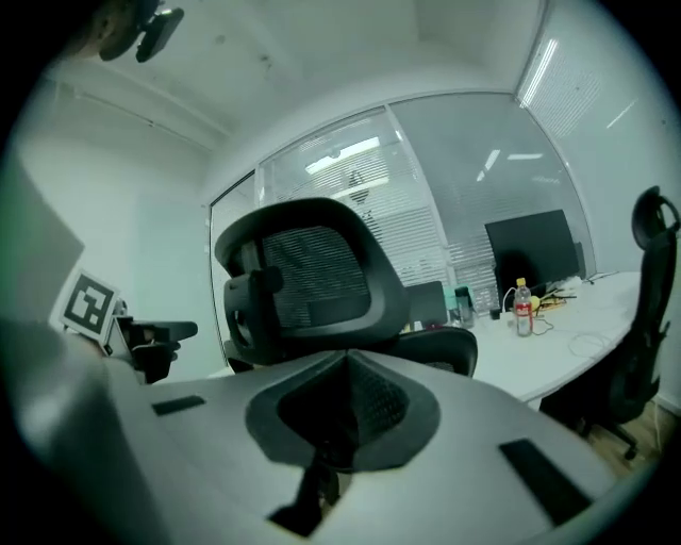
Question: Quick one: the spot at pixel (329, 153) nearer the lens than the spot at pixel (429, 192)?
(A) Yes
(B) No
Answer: B

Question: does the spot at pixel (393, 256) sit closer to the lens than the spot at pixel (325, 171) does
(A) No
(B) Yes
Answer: B

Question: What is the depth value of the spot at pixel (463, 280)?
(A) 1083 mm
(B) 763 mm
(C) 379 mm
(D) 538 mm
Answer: B

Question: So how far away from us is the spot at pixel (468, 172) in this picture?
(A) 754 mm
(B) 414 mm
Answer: A

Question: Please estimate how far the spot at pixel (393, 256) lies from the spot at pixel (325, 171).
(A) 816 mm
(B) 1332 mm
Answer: A

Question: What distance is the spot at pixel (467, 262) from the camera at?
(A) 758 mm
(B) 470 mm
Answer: A

